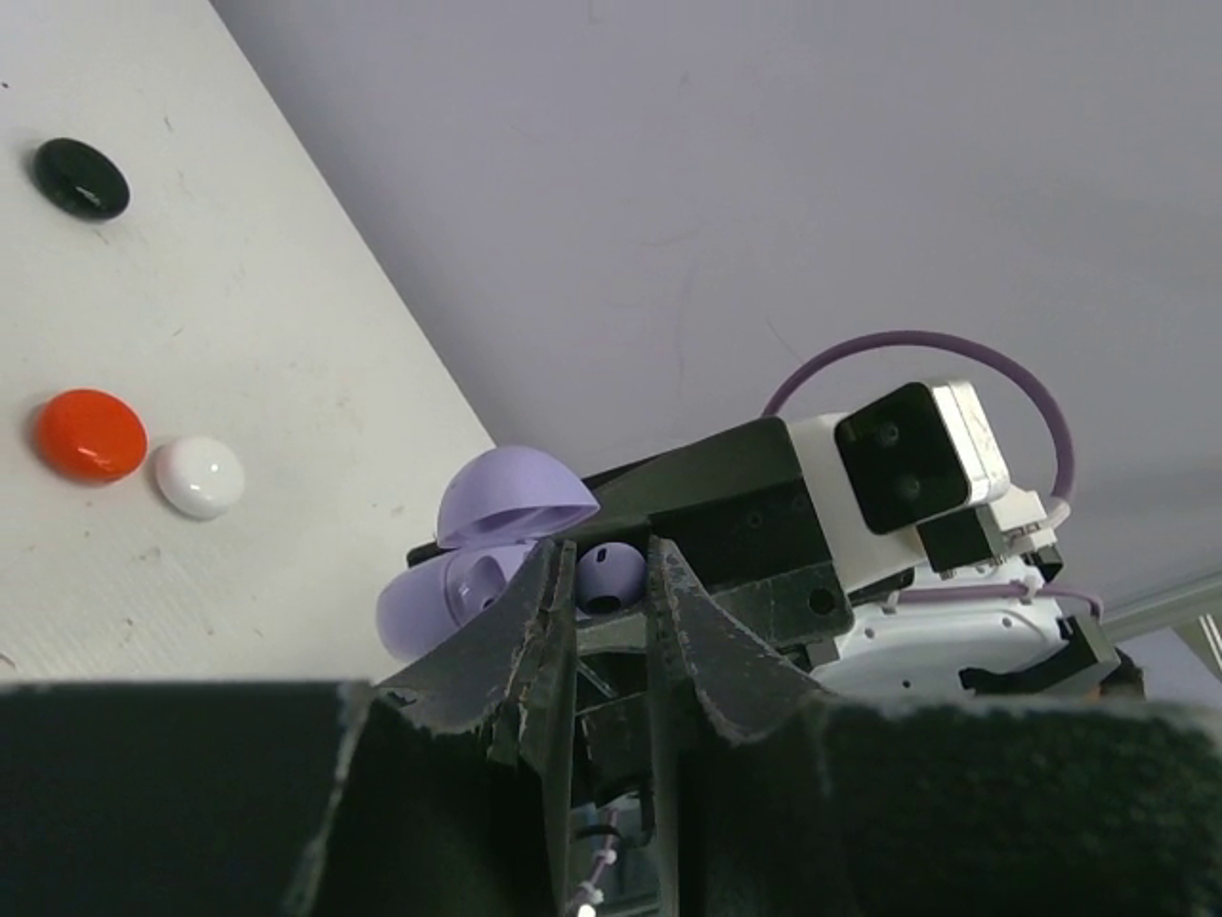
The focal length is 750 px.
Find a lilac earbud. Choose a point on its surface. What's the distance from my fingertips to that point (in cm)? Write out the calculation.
Where the fingertips would meet: pixel (612, 557), depth ≈ 14.9 cm
Lilac earbud: pixel (613, 568), depth ≈ 14.6 cm
Forward = object depth - fingertip depth = 14.6 - 14.9 = -0.3 cm
Right of the fingertips ≈ 0.0 cm
Down from the fingertips ≈ 0.2 cm
Straight-line distance = √(forward² + right² + down²) = √((-0.3)² + 0.0² + 0.2²) = 0.4 cm
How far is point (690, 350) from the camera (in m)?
0.745
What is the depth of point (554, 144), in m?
0.698
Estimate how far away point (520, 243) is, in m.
0.736
